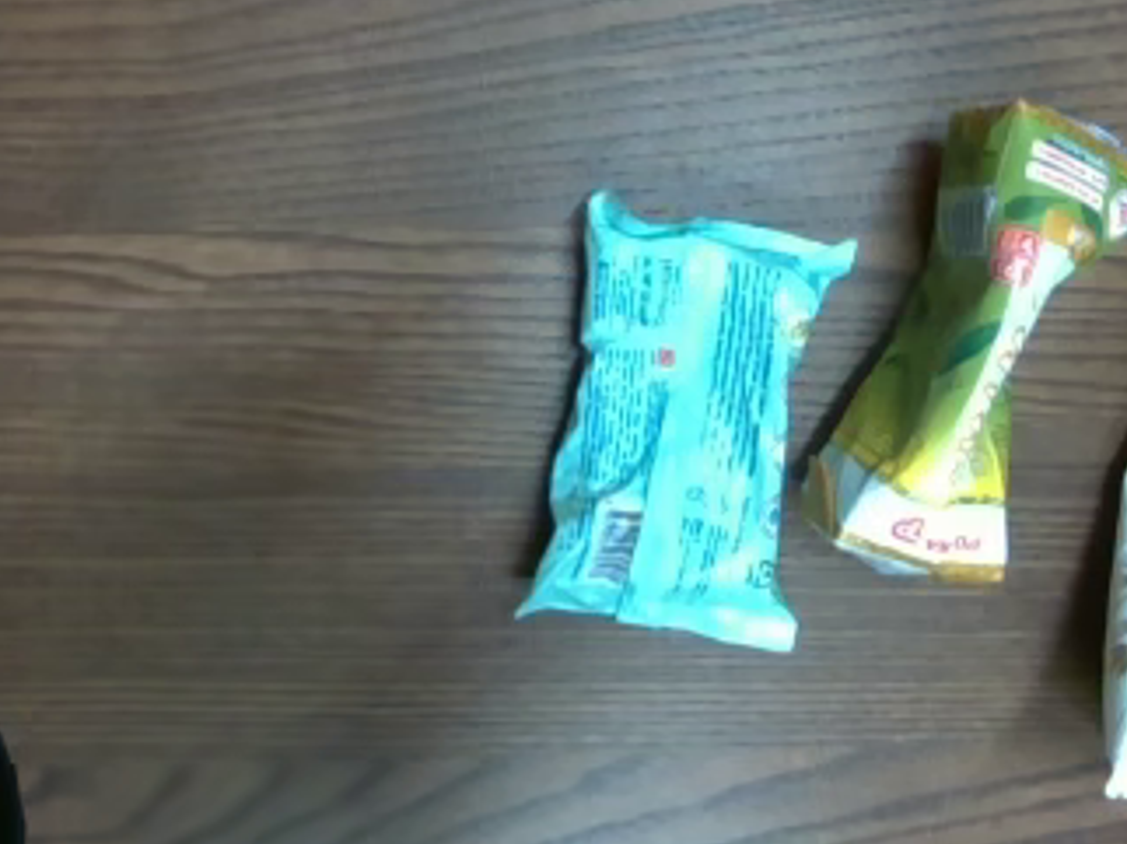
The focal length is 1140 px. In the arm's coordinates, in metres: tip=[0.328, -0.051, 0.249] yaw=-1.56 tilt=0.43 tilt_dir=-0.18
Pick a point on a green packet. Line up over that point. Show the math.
Green packet: at (1048, 190)
Spot straight below the gripper: (519, 469)
Error right in the picture: about 0.135 m
Error up in the picture: about 0.081 m
Picture right, in the arm's axes = (cos(yaw), sin(yaw)) = (cos(-1.56), sin(-1.56)) = (0.011, -1.000)
Picture up, in the arm's axes = (-sin(yaw), cos(yaw)) = (1.000, 0.011)
Move = error right * picture right + error up * picture up = 0.135 * (0.011, -1.000) + 0.081 * (1.000, 0.011) = (0.082, -0.134) m
Goal = tip + move = (0.328, -0.051) + (0.082, -0.134) = (0.410, -0.185) m
Length of the move = sqrt(0.082^2 + (-0.134)^2) = 0.157 m
Already lined up (within 0.02 m)? 0.157 >= 0.02, so no
